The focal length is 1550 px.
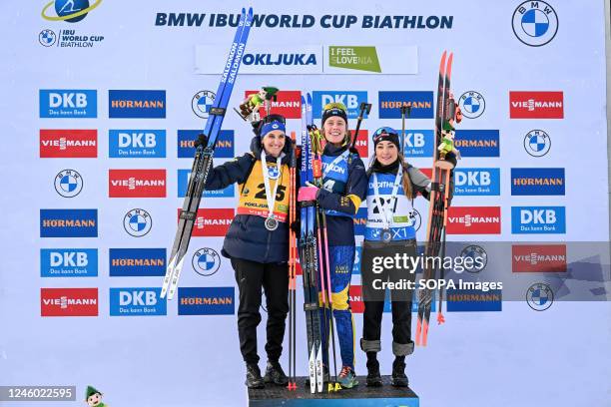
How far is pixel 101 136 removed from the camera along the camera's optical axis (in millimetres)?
10297

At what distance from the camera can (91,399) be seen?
30.6 ft

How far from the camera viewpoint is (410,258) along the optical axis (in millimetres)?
8742

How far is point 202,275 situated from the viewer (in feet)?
34.1

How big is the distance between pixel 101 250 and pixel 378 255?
238 cm

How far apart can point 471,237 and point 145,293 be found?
225cm

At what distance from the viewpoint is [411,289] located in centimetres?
875

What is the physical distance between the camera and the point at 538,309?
34.9 feet

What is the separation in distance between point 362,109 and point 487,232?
88.4 inches

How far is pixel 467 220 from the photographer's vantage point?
10570mm

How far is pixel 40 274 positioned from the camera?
402 inches

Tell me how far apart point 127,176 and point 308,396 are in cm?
261

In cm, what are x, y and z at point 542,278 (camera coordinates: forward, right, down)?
(1068, 163, 52)

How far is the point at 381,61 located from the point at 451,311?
1768 millimetres

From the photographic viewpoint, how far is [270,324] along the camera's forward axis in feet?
29.0

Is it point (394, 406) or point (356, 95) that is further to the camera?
point (356, 95)

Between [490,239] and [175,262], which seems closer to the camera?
[175,262]

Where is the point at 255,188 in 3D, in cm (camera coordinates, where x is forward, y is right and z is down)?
(871, -28, -9)

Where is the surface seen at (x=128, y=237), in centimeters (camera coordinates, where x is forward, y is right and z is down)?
(1031, -118, 23)

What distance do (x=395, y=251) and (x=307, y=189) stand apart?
64 cm

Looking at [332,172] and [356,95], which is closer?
[332,172]
